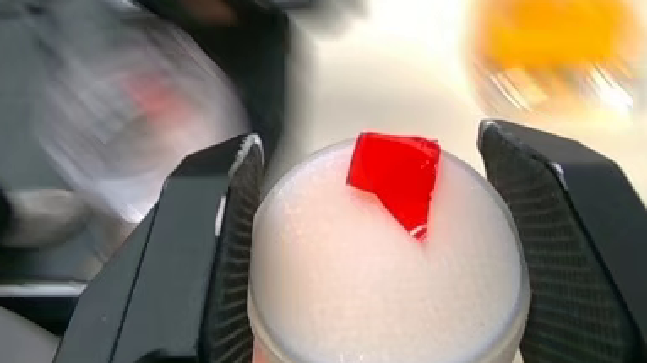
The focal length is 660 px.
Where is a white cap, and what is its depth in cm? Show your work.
Position in the image: (389, 331)
Opposite edges: (250, 287), (523, 321)
Size in the image = √((523 − 250)² + (321 − 287)²) = 275 px
Physical size ≈ 3.3 cm
Depth = focal length × physical size / size in the image = 660 × 3.3 / 275 = 7.9 cm
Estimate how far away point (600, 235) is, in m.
0.067
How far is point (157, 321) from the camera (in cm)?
6.1
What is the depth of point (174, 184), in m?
0.081
